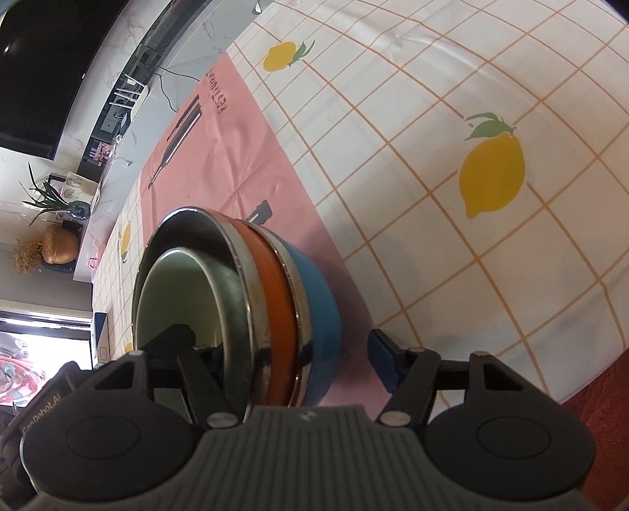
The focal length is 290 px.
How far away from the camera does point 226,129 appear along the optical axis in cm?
30.4

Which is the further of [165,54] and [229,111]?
[165,54]

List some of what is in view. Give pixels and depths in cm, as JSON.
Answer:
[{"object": "counter", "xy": [471, 98], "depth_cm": 14.0}]

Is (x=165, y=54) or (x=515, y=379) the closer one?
(x=515, y=379)

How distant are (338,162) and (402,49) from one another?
0.362 feet

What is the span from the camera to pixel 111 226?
1.633 m

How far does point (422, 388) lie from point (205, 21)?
1.457 m

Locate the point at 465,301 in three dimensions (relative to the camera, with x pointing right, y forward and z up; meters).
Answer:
(0.078, 0.133, -0.018)

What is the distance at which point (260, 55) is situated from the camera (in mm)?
297

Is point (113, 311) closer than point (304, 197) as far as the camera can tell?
No

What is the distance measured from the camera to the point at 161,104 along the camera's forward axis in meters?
1.165

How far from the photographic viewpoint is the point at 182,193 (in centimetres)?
34.5

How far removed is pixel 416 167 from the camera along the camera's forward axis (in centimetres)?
16.0

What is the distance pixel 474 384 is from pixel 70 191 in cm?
220.2

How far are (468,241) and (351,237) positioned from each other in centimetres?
7.2

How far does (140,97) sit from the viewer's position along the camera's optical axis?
115.7 cm

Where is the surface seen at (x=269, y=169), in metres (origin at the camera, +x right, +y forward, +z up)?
(-0.034, 0.242, 0.082)

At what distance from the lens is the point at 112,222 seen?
161.4 cm
